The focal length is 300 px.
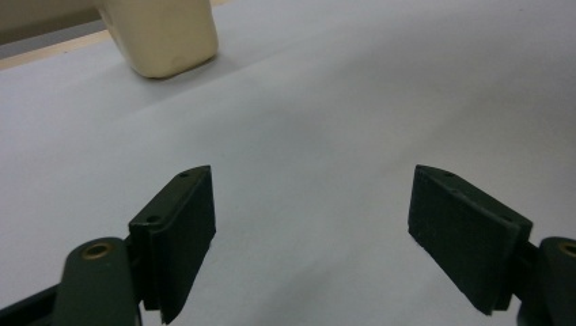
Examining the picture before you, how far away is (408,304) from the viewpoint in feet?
0.435

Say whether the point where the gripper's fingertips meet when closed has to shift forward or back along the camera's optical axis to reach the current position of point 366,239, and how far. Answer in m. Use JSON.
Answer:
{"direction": "forward", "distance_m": 0.042}

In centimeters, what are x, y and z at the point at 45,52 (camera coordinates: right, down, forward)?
(-31.1, -14.3, 37.6)

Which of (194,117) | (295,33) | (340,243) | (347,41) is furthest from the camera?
(295,33)

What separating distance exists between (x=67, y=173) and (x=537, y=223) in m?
0.290

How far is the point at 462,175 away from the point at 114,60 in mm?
341

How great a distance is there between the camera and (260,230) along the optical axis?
163 millimetres

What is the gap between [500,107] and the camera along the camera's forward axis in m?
0.224

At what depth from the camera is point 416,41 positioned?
0.996 feet

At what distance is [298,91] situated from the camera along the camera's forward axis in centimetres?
25.3

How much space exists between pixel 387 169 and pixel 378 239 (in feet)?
0.170

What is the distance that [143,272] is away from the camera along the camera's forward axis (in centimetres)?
6.9

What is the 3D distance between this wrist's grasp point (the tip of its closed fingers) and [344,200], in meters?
0.066

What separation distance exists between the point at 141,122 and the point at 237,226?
5.16 inches

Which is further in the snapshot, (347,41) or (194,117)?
(347,41)

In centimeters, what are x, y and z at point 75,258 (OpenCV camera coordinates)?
(-4.5, 2.0, 6.2)

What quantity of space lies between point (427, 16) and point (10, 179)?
423 millimetres

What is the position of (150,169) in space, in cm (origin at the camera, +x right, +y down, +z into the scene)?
(-9.3, 0.4, 20.0)

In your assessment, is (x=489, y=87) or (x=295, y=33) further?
(x=295, y=33)

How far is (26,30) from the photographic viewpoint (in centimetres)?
123.3

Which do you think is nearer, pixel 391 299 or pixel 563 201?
pixel 391 299

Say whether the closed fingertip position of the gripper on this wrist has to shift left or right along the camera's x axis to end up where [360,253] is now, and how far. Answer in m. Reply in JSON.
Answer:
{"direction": "right", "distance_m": 0.028}

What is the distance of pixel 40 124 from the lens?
0.794ft

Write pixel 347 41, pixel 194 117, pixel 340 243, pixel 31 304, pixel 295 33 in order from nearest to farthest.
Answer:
pixel 31 304 < pixel 340 243 < pixel 194 117 < pixel 347 41 < pixel 295 33

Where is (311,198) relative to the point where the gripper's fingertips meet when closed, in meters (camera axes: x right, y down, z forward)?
(0.005, 0.014, 0.062)

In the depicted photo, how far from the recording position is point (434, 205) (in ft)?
0.286

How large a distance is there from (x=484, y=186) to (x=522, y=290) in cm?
12.6
